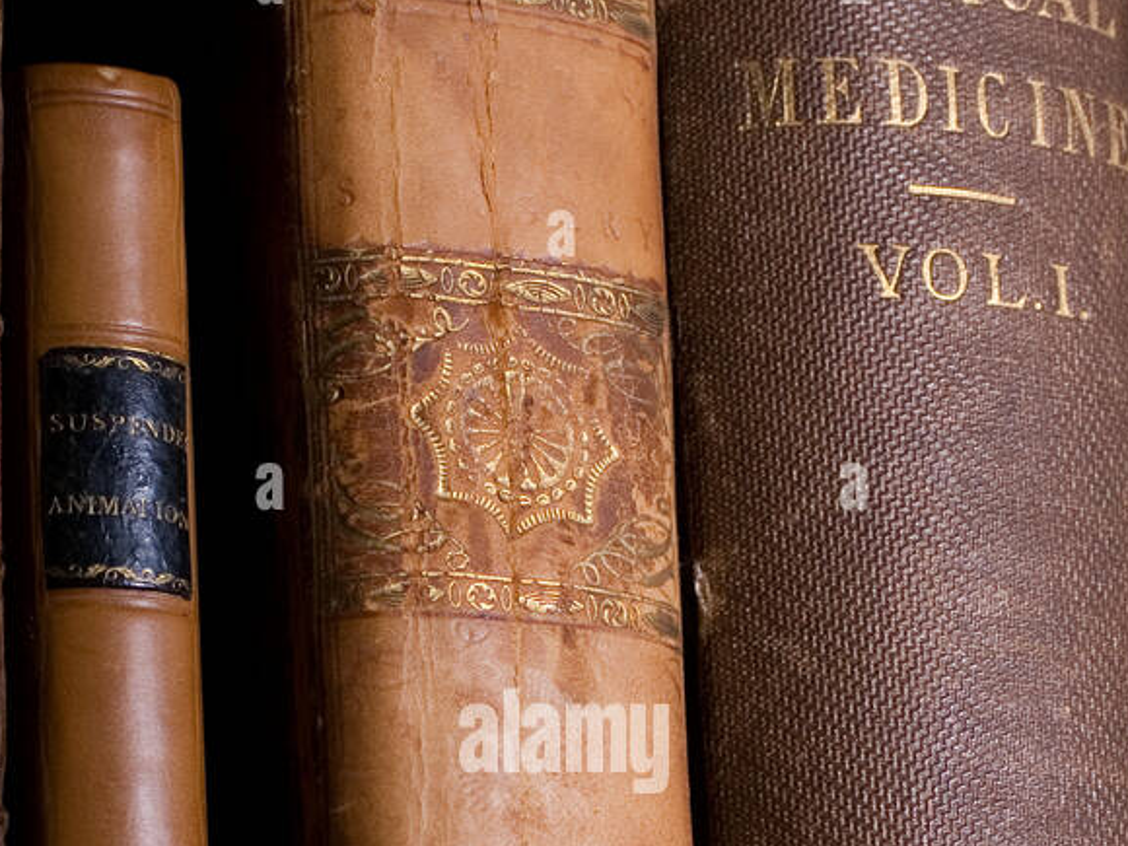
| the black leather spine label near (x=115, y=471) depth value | 52.3 cm |
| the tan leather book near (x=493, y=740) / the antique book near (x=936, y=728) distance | 5.2 cm |
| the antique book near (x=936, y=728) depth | 54.3 cm |
